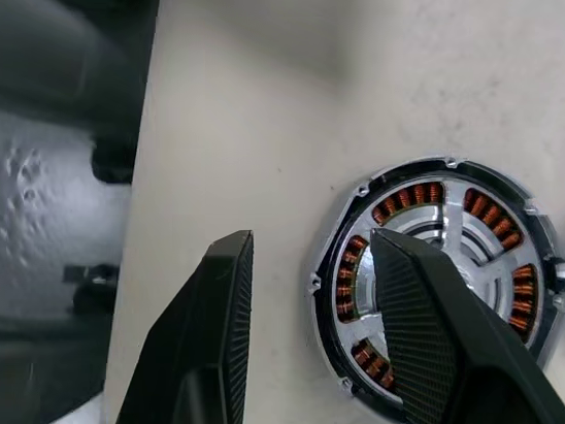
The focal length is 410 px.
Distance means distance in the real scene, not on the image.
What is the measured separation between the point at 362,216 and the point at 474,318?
0.078m

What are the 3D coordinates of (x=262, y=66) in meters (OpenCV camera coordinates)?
(-0.008, -0.057, 0.157)

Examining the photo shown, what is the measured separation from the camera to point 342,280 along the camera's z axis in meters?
0.140

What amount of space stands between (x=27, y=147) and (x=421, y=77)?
741mm

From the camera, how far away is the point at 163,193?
0.152 m

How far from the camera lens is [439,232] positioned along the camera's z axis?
0.145 metres

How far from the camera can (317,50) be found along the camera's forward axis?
16.0cm

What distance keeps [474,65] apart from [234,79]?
0.101 metres

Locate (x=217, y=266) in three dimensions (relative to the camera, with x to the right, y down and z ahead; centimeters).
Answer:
(-1.2, 1.0, 7.7)

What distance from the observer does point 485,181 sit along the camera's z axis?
14.5 cm

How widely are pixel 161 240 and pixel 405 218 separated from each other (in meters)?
0.089

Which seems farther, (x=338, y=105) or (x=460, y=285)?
(x=338, y=105)

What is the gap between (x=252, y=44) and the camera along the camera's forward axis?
15.6 centimetres

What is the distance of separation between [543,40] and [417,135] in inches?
2.84

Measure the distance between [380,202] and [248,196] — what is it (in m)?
0.049

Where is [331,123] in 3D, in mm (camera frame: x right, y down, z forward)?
(19, -35, 161)

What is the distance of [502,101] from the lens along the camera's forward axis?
0.569 ft

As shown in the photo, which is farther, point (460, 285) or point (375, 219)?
point (375, 219)

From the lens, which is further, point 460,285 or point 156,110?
point 156,110

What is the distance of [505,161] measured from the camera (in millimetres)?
174

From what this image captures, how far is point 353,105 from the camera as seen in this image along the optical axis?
0.535 ft
